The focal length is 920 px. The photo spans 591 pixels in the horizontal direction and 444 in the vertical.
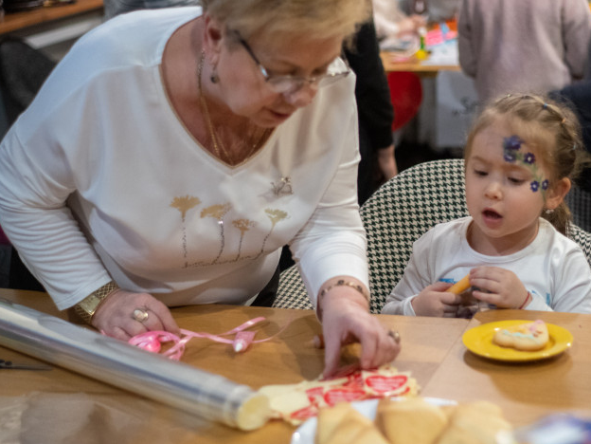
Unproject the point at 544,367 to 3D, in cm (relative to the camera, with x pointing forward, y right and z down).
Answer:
(128, 35, 21)

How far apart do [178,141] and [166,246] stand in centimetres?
18

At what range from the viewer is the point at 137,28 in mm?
1548

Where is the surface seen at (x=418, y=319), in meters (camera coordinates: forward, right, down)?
(1.49, 0.20, 0.16)

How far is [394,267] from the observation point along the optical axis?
216cm

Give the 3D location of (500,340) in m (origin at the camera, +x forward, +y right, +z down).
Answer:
(1.33, 0.30, 0.17)

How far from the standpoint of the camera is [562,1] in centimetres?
340

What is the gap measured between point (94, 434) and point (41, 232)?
0.49 metres

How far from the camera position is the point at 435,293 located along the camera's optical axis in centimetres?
165

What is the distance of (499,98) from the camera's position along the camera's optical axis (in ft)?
6.34

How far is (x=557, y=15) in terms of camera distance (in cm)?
341

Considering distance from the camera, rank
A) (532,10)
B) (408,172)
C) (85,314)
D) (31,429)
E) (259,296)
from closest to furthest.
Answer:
(31,429), (85,314), (259,296), (408,172), (532,10)

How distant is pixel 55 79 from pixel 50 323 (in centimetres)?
41

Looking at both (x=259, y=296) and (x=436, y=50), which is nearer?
(x=259, y=296)

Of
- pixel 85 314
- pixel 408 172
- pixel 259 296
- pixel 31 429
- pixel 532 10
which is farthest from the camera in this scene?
pixel 532 10

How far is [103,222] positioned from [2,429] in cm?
45

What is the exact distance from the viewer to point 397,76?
175 inches

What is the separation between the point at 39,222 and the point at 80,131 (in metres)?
0.19

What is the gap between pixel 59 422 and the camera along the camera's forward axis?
4.05 ft

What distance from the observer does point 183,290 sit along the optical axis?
1.66 m

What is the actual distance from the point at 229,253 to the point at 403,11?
3779 mm

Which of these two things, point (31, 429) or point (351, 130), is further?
point (351, 130)

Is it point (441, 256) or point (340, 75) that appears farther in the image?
point (441, 256)
